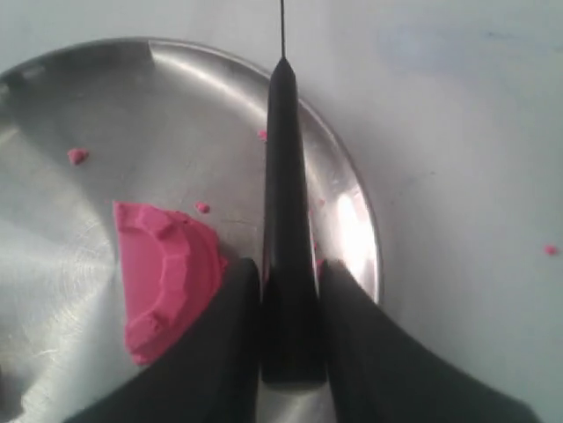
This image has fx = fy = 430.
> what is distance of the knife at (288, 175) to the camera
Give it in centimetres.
12.7cm.
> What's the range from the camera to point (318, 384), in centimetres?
6.4cm.
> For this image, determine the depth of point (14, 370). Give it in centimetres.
20.7cm.
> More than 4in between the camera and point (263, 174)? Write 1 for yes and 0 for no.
1
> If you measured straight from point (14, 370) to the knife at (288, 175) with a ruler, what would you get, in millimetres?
175mm.
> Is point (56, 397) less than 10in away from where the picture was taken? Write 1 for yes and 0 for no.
1
